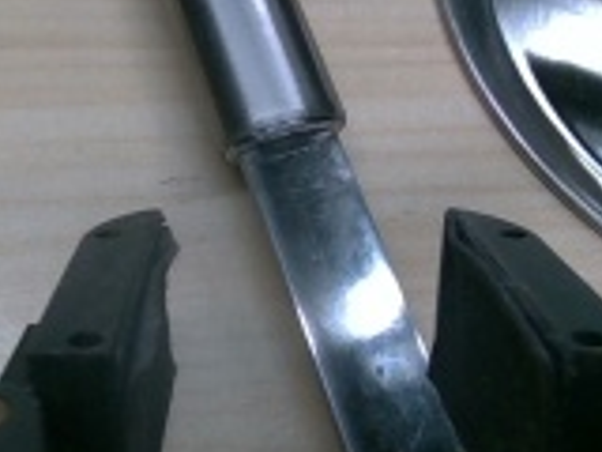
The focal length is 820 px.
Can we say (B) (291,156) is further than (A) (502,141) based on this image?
No

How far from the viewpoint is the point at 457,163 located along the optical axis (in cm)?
15.2

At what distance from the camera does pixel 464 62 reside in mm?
158

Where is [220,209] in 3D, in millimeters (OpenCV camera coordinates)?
(-14, -3, 139)

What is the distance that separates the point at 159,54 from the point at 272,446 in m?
0.071

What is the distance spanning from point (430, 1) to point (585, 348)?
0.105 meters

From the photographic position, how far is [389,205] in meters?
0.146

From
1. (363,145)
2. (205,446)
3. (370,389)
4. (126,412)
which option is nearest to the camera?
(126,412)

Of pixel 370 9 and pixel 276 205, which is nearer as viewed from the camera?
pixel 276 205

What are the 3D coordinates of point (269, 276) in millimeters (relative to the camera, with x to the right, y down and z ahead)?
(-6, 8, 137)

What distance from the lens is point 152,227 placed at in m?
0.096

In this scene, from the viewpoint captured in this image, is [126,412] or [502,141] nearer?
[126,412]

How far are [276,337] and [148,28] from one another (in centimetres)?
6.1

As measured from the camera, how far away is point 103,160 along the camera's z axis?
137 mm

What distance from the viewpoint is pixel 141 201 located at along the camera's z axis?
0.136 m

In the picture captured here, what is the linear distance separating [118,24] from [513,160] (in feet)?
0.252

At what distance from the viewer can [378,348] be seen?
0.104 meters

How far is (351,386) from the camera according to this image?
0.334ft

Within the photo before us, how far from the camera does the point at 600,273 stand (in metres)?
0.150

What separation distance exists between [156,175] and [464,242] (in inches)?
2.45

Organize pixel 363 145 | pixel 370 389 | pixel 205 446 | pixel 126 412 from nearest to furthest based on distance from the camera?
1. pixel 126 412
2. pixel 370 389
3. pixel 205 446
4. pixel 363 145

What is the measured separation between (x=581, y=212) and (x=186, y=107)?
74mm

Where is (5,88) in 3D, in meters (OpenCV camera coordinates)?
(-0.051, -0.024, 0.138)
